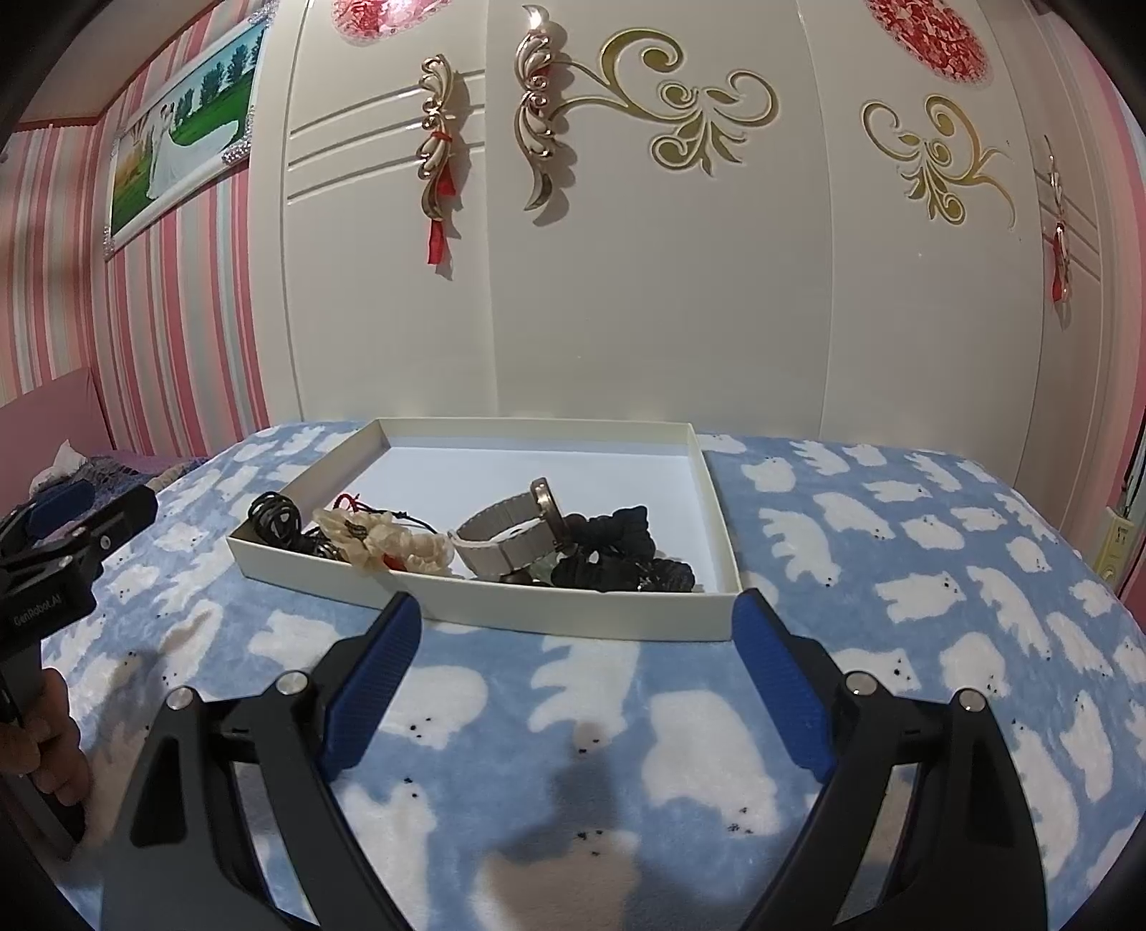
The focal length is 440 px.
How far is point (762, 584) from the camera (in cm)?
24.9
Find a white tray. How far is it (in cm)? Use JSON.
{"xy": [435, 470], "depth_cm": 40.2}
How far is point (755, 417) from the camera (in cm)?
49.4
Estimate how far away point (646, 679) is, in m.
0.191
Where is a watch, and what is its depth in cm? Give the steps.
Pixel: (491, 561)
Edges: (463, 561), (558, 508)
Span in the image = √((558 − 463)² + (561 − 508)²) = 109 px
Physical span ≈ 6.0 cm
Depth = focal length × physical span / span in the image = 440 × 6.0 / 109 = 24.2 cm
